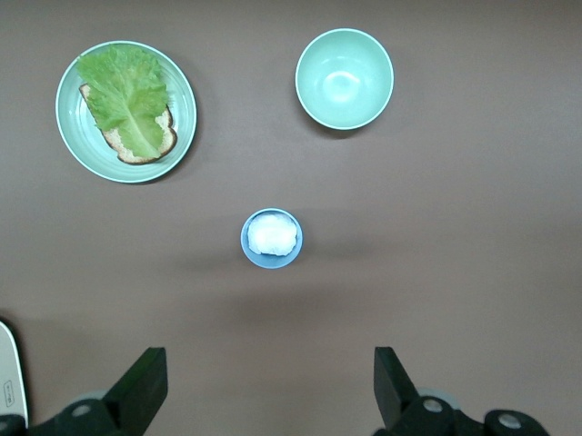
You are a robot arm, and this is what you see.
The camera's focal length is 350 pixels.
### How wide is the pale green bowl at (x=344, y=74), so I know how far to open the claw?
13.6 centimetres

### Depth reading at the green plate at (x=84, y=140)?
I'd estimate 51.7 centimetres.

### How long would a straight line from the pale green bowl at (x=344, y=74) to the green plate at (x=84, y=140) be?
roughly 39.7 centimetres

